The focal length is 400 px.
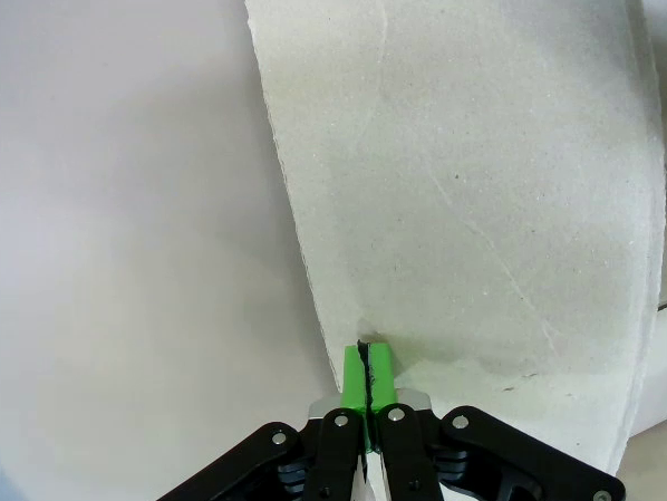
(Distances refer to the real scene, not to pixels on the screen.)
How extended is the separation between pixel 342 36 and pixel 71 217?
0.543 ft

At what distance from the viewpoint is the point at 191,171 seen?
179mm

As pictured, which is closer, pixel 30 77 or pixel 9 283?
pixel 30 77

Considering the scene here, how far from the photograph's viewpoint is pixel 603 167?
0.119m

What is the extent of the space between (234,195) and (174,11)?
9.4 centimetres

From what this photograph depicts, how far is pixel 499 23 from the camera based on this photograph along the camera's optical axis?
111 mm

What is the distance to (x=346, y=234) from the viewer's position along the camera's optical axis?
0.142 metres

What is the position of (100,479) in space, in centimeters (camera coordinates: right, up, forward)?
(-19.0, -18.5, 25.2)

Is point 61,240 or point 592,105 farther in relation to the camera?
point 61,240

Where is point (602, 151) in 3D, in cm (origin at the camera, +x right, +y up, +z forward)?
(9.5, 3.5, 11.8)

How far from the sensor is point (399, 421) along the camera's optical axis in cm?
10.0

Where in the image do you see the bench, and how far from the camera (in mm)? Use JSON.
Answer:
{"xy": [118, 204], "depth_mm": 183}

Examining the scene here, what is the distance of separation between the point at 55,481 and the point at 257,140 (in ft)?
1.151

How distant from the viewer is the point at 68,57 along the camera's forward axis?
158 millimetres

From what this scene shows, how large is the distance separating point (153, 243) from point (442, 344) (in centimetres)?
14.4

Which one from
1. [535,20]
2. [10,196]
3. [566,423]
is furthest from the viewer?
[10,196]

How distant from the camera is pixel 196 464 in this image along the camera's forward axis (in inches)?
9.39

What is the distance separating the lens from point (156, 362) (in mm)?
212
